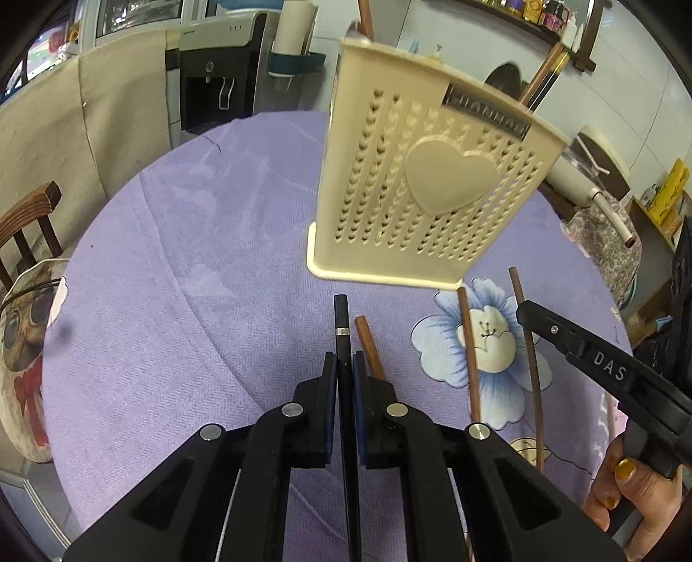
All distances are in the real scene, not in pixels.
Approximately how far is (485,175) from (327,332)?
135 mm

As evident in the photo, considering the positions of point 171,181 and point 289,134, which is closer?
point 171,181

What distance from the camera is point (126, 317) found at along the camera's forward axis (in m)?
0.14

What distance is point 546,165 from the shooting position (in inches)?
4.38

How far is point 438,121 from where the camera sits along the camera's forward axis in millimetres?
100

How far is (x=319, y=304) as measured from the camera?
0.587 feet

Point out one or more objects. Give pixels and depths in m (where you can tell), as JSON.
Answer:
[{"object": "brown chopstick", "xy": [368, 342], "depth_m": 0.163}, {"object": "wooden chair", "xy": [29, 207]}, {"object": "purple flowered tablecloth", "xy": [173, 281], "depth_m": 0.162}, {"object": "cream perforated utensil holder", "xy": [433, 195], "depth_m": 0.136}, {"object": "dog-print cushion", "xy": [22, 337]}, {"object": "black chopstick", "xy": [341, 316], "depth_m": 0.133}]

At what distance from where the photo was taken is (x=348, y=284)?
0.19m

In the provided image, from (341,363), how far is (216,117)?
2.791ft

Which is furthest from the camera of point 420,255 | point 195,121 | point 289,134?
point 195,121

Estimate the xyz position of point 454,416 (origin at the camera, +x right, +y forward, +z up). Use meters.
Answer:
(0.070, 0.147, -0.081)

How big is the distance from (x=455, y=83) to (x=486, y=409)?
194mm

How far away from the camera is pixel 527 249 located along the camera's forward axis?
0.937 feet

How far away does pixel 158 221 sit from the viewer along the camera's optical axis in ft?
0.63

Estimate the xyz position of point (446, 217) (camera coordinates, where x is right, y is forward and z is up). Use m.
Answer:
(0.062, 0.151, 0.045)

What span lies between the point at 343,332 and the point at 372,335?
51mm

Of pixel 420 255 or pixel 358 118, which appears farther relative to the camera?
pixel 420 255

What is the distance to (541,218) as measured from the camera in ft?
1.17
